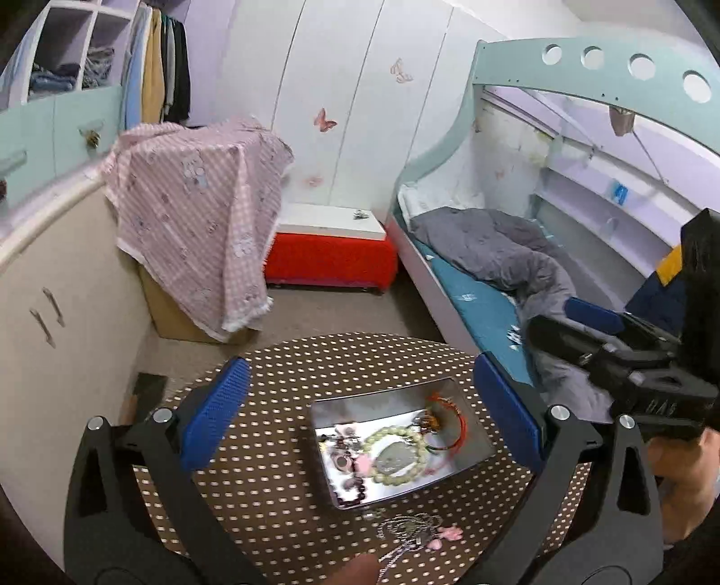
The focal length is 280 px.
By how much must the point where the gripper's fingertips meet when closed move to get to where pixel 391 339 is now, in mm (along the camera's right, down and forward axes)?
(41, 48, 239)

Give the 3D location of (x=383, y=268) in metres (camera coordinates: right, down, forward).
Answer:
(0.117, -0.052, 1.503)

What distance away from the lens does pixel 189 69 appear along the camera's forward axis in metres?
0.844

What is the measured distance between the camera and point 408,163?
152.8 centimetres

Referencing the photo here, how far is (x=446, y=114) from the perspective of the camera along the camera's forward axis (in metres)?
1.375

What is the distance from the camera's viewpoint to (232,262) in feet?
2.527

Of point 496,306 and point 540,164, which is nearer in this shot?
point 496,306

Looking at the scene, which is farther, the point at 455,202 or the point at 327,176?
the point at 455,202

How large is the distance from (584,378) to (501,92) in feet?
5.328

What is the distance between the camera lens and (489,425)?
276mm

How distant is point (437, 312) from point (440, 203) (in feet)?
2.564

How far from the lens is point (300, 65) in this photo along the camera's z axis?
1.077 m

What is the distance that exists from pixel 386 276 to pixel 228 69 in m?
1.425

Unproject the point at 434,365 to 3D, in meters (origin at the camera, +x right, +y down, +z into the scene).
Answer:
(0.095, 0.114, 0.345)

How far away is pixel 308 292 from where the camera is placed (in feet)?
4.925

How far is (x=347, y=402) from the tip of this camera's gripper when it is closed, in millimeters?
108

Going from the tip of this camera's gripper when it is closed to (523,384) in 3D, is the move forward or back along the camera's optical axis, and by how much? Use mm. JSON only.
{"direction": "back", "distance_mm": 51}

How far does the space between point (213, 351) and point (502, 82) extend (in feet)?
6.125

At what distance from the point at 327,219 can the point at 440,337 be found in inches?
34.03

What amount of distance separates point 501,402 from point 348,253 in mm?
1331

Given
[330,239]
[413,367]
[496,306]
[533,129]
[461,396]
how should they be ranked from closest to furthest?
[461,396] < [413,367] < [496,306] < [330,239] < [533,129]

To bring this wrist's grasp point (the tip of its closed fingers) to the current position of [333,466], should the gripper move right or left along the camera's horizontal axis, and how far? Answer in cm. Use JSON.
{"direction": "left", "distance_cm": 2.5}

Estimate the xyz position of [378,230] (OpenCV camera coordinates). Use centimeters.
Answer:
(8.7, -25.2, 143.9)

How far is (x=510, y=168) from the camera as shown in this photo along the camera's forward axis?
64.62 inches

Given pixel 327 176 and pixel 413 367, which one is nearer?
pixel 413 367

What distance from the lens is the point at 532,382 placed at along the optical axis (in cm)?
70.2

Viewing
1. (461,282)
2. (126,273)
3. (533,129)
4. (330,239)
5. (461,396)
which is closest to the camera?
(461,396)
